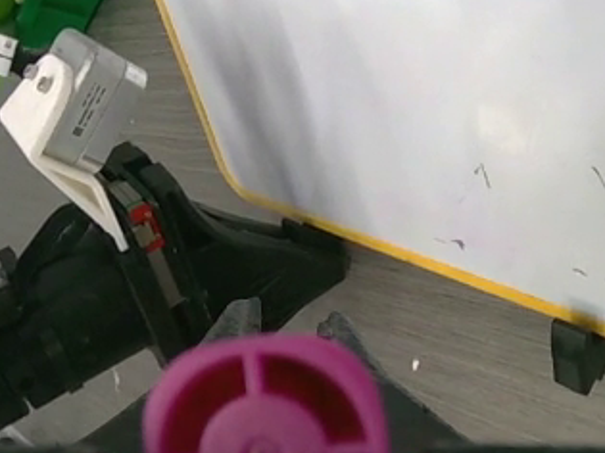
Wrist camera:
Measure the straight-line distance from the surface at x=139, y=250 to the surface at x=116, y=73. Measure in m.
~0.07m
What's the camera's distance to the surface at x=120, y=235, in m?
~0.28m
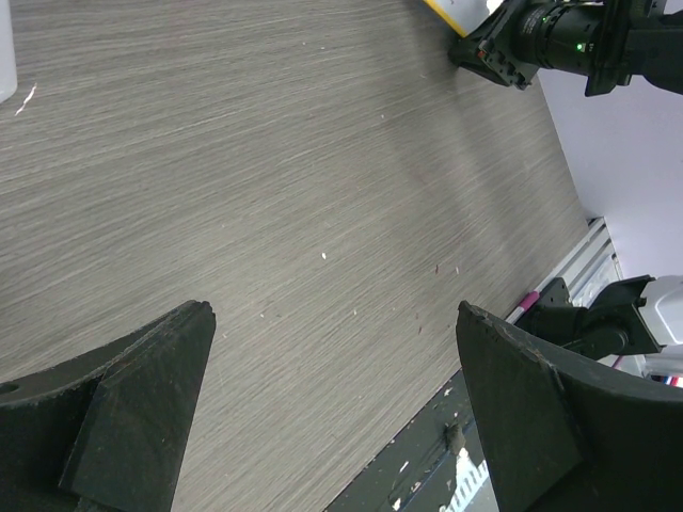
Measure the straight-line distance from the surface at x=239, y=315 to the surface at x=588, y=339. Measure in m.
~0.40m
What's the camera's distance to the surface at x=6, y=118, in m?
~0.26m
